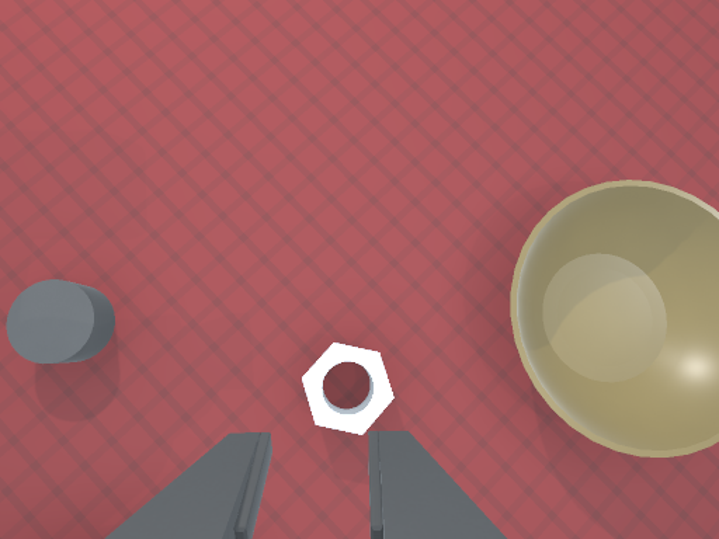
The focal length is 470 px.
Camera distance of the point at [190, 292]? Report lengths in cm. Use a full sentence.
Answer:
The depth at the point at [190, 292] is 24.1cm.
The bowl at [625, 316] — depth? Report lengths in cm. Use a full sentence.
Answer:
From the lens, the bowl at [625, 316] is about 24.9cm away.
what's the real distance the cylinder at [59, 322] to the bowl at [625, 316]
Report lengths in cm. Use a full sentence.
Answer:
The direct distance between the cylinder at [59, 322] and the bowl at [625, 316] works out to 28.2cm.
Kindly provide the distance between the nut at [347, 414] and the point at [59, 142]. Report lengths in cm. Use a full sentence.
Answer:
distance from the nut at [347, 414] to the point at [59, 142] is roughly 20.9cm
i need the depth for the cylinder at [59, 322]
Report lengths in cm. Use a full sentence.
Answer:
The cylinder at [59, 322] has a depth from the camera of 21.4cm.
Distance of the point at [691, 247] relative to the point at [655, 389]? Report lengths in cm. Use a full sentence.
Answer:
The vector from the point at [655, 389] to the point at [691, 247] has a length of 7.5cm.
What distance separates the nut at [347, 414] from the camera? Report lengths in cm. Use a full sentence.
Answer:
Relative to the camera, the nut at [347, 414] sits at a depth of 21.7cm.
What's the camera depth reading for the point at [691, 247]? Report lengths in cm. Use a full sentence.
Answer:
The range from the camera to the point at [691, 247] is 24.0cm.
